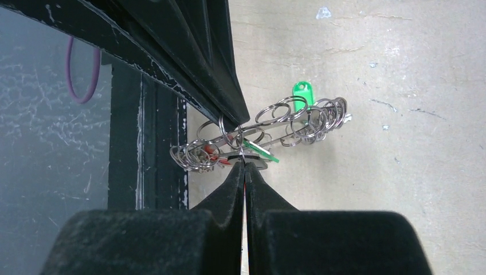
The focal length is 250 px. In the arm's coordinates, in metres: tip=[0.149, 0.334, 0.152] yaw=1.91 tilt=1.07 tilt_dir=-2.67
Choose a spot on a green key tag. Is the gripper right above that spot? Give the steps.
Green key tag: at (302, 88)
Spot straight below the gripper: (275, 173)
Error right in the image ≈ 0.034 m
Error up in the image ≈ 0.096 m
Image right, in the arm's axes = (cos(yaw), sin(yaw)) = (cos(1.91), sin(1.91)) = (-0.333, 0.943)
Image up, in the arm's axes = (-sin(yaw), cos(yaw)) = (-0.943, -0.333)
Move = error right · image right + error up · image up = 0.034 · (-0.333, 0.943) + 0.096 · (-0.943, -0.333) = (-0.102, 0.000) m
New position = tip + move = (0.149, 0.334) + (-0.102, 0.000) = (0.047, 0.334) m
Distance to move = √((-0.102)² + 0.000²) = 0.102 m
Lined up (within 0.02 m)? 0.102 ≥ 0.02, so no
